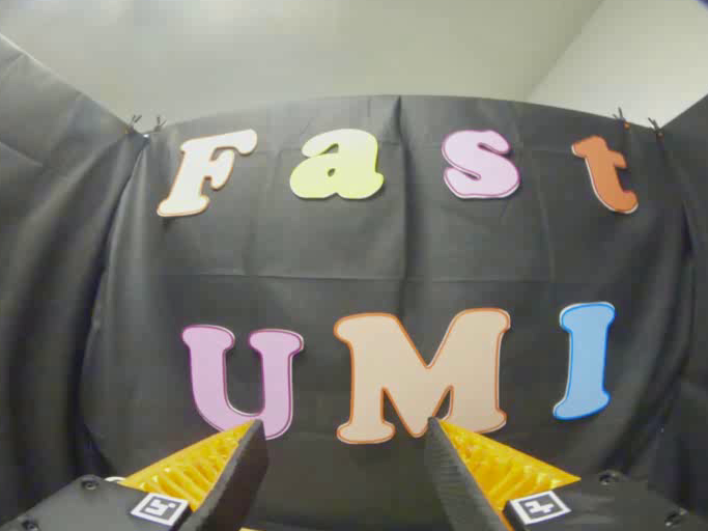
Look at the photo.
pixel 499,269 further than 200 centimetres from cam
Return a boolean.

false

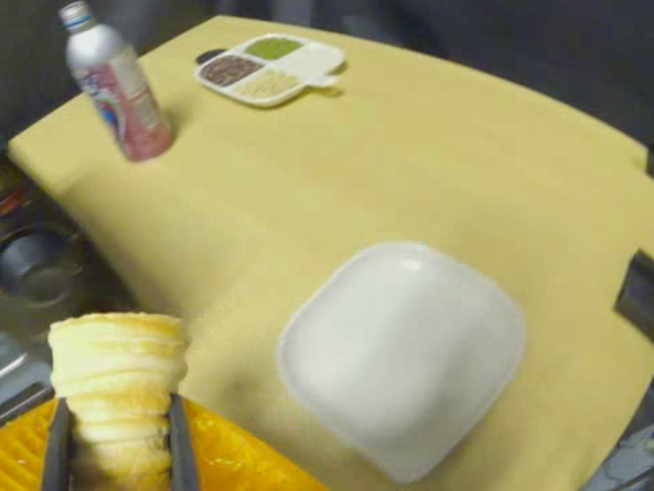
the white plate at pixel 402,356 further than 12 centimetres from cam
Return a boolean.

true

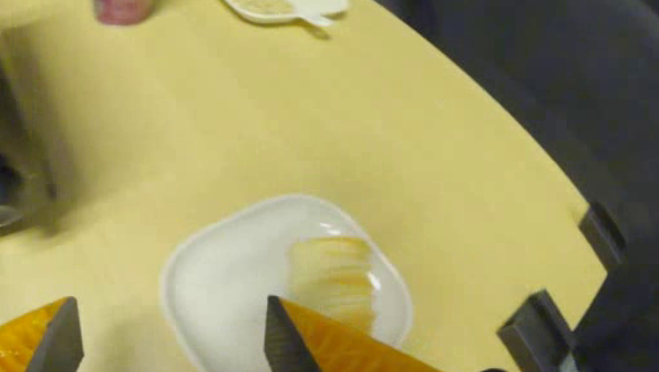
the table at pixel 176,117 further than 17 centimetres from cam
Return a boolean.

true

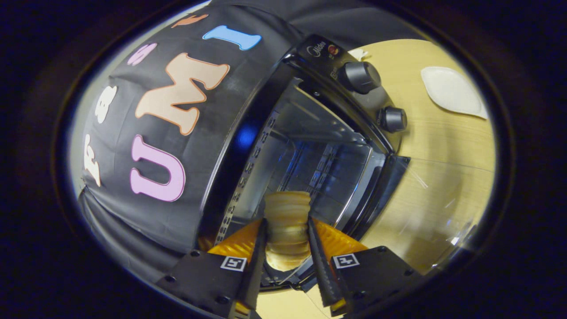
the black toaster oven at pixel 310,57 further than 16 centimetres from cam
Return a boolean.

false

